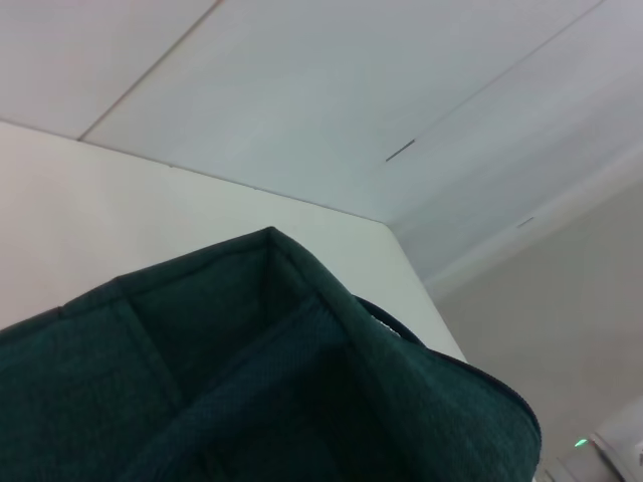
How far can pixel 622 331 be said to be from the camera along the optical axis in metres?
1.481

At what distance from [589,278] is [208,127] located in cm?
126.9

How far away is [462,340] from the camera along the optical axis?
5.292ft

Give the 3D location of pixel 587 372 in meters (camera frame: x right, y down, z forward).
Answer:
(0.661, 0.313, 1.505)

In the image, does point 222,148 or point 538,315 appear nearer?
point 222,148

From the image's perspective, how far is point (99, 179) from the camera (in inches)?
18.23

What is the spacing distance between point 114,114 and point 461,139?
18.61 inches

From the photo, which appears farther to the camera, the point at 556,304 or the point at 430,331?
the point at 556,304

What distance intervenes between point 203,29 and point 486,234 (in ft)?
3.262

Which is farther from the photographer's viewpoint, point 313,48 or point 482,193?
point 482,193

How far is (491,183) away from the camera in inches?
39.66

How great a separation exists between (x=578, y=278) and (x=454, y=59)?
1.094 m

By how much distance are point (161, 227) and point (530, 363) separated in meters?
1.282

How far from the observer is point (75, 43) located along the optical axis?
38.5 centimetres

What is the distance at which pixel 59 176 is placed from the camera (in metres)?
0.429

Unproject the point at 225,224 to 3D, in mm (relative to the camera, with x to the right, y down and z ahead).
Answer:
(-84, -18, 574)

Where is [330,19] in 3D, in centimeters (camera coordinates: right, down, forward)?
(1.1, -17.0, 46.8)

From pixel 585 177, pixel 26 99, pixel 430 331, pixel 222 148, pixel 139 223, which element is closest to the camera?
pixel 26 99

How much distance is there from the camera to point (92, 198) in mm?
445

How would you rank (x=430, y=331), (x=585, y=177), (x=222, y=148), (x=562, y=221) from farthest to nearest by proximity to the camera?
(x=562, y=221), (x=585, y=177), (x=430, y=331), (x=222, y=148)

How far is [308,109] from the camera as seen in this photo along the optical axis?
567mm

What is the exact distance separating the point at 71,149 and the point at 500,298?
132.2 centimetres

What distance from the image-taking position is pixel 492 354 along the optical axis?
157.3cm
